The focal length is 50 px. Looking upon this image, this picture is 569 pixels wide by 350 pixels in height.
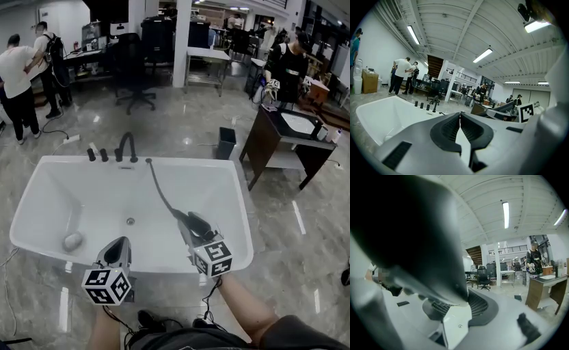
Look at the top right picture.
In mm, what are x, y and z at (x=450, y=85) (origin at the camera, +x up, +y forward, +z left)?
(142, 3282, 550)

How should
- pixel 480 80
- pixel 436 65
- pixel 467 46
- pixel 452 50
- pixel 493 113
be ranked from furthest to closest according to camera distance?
1. pixel 480 80
2. pixel 436 65
3. pixel 452 50
4. pixel 467 46
5. pixel 493 113

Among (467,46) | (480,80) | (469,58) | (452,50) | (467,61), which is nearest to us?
(467,46)

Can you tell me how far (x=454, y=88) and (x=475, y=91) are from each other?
2.086m

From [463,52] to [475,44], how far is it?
2.811 ft

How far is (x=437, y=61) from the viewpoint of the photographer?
148.79 inches

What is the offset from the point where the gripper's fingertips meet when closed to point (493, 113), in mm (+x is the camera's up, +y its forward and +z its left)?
(-51, 61, -128)

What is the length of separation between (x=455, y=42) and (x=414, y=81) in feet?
8.817

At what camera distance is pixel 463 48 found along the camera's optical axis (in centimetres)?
212.5

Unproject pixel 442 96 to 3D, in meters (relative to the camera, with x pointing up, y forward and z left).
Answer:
(-0.427, 2.430, 0.834)

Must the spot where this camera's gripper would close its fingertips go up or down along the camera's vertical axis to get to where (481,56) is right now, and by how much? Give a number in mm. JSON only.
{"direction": "up", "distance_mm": 1352}

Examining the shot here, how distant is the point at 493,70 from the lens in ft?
10.154

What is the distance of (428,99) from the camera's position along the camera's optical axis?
8.093 ft

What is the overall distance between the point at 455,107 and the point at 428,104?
224.3 centimetres

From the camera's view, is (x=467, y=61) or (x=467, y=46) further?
(x=467, y=61)

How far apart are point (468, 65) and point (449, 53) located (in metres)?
1.581

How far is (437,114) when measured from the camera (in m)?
0.709

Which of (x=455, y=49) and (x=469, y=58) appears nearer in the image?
(x=455, y=49)

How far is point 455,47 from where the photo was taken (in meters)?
2.167

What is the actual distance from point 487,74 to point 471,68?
1.636 meters

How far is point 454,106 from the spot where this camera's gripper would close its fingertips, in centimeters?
296.4

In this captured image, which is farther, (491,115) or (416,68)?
(416,68)

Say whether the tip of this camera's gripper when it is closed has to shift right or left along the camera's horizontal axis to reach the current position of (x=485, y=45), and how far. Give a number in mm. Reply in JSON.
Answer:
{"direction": "right", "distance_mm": 1022}

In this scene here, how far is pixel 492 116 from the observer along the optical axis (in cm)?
16.9

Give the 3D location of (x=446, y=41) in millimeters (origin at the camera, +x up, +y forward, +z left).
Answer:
(2135, 1895, 571)

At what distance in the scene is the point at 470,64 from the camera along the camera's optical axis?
11.545ft
